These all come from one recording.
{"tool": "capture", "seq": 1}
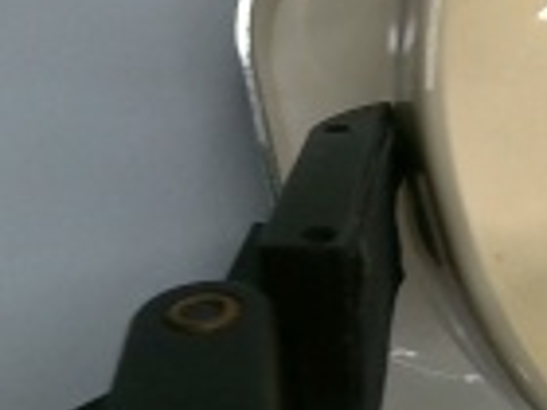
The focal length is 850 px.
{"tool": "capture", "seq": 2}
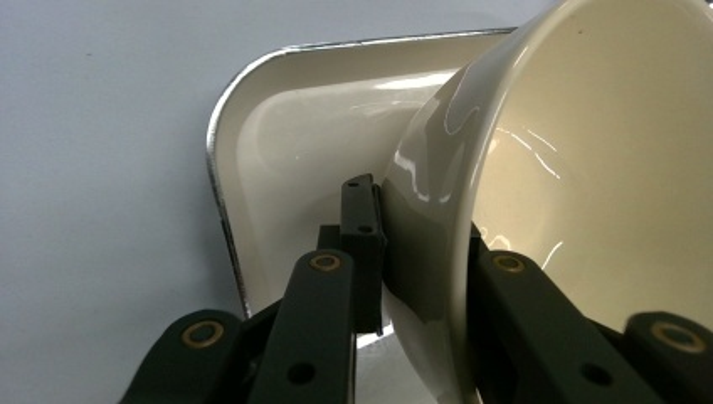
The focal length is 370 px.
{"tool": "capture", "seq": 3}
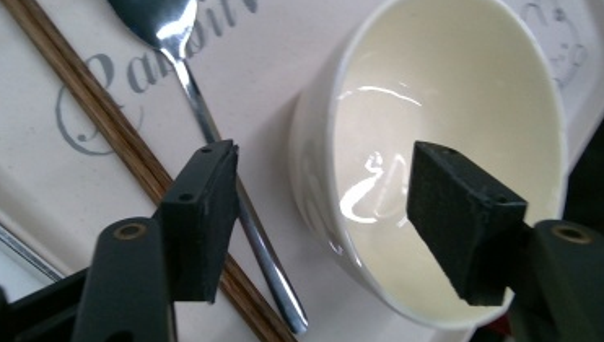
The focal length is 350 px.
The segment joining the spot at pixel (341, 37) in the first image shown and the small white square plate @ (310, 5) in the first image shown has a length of 8 mm.
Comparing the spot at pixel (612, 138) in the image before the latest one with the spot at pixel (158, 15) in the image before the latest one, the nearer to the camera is the spot at pixel (158, 15) in the image before the latest one.
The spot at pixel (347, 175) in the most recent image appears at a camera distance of 181 mm.
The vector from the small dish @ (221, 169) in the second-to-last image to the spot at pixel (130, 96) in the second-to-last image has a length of 32 mm.
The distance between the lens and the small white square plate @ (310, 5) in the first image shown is 155 mm.
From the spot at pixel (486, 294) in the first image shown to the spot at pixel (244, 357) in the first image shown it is 34 mm.
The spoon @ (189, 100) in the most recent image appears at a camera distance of 142 mm.
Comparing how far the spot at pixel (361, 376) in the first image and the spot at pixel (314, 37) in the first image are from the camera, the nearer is the spot at pixel (361, 376) in the first image.
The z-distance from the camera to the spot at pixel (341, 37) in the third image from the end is 157 mm.
